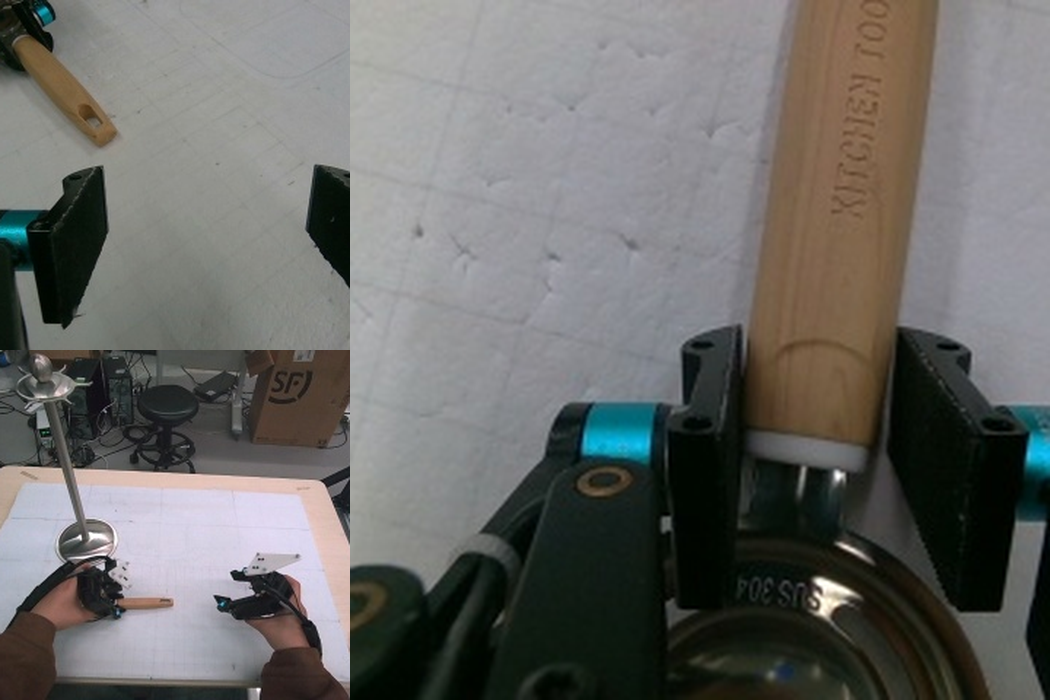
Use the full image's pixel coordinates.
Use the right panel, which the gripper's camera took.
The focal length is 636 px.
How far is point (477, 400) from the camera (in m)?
0.111
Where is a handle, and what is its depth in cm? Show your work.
Pixel: (847, 187)
Opposite edges: (766, 217), (908, 238)
Size in the image = √((908 - 766)² + (238 - 217)²) = 144 px
Actual size ≈ 1.9 cm
Depth = focal length · actual size / size in the image = 636 · 1.9 / 144 = 8.4 cm
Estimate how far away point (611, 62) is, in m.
0.115
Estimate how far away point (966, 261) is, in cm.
11.1
